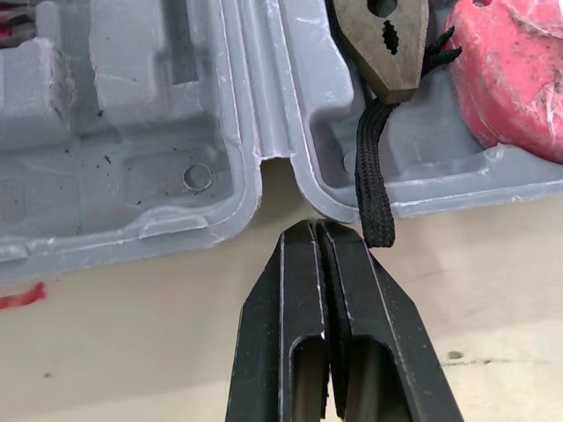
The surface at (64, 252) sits 0.082 meters from the camera.
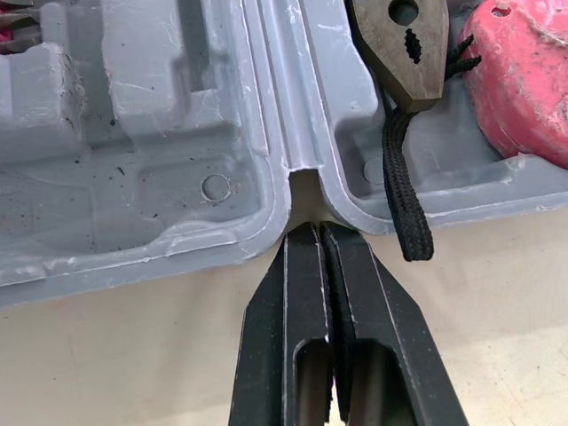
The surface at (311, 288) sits 0.066 meters from the camera.
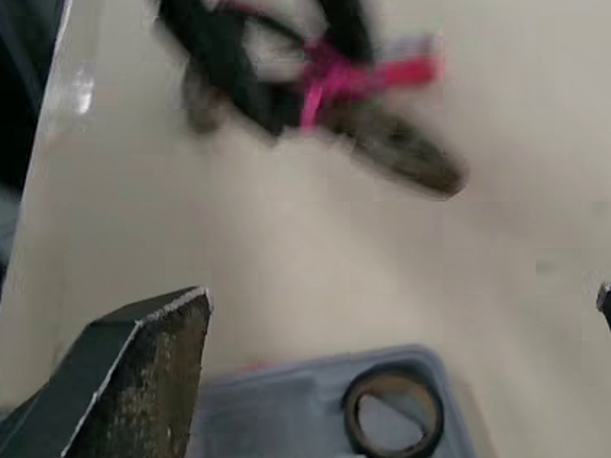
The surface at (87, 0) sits 0.459 meters from the camera.
